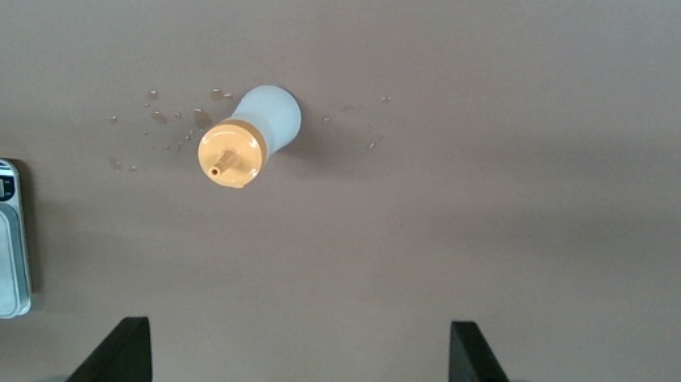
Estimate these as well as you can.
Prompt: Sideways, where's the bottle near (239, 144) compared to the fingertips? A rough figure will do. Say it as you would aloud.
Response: left: seven centimetres

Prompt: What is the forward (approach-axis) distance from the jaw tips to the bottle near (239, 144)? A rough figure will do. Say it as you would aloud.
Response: twenty-five centimetres

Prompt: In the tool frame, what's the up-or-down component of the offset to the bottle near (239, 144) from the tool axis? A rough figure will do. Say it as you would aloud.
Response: up: three centimetres

